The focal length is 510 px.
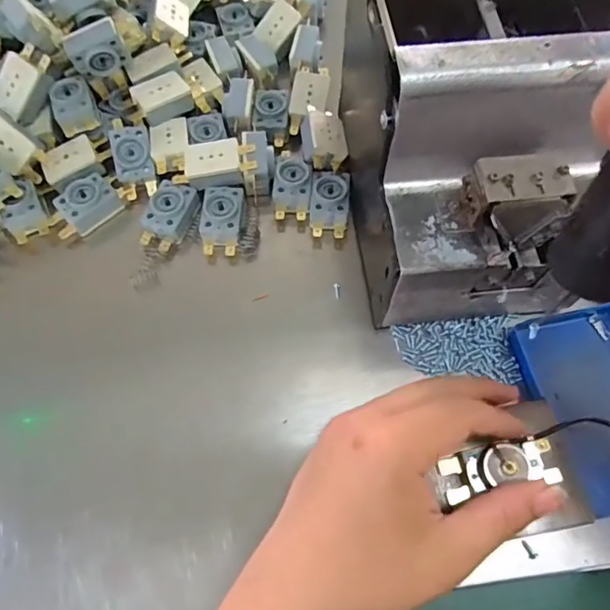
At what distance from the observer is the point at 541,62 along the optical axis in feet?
0.72

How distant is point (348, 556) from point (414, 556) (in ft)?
0.10

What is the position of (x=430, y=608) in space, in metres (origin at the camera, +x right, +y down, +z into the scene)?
(0.069, 0.167, 0.279)

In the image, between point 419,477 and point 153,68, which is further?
point 153,68

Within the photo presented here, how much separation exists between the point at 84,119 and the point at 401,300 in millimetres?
254

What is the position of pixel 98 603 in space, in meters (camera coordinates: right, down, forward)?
(-0.107, 0.155, 0.263)

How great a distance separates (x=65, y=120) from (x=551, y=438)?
367 mm

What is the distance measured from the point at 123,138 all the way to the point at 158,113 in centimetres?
3.2

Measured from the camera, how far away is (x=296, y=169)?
1.159 ft

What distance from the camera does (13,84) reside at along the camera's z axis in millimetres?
345

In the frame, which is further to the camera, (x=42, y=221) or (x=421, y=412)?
(x=42, y=221)

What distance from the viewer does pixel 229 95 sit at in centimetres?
37.7

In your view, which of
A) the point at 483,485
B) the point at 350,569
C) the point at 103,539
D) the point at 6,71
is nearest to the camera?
the point at 350,569

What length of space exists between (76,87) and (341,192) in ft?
0.66

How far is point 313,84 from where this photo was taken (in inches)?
15.06

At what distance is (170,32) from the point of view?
381 millimetres

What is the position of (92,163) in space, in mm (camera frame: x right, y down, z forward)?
(-150, -100, 358)

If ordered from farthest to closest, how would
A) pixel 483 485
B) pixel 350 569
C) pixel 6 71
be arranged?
pixel 6 71, pixel 483 485, pixel 350 569

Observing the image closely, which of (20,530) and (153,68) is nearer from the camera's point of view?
(20,530)

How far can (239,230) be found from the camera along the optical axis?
34.2cm

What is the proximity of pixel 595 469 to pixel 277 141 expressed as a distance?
0.30 metres

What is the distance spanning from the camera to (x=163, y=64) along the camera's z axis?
1.236 ft

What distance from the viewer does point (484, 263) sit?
25.4 cm
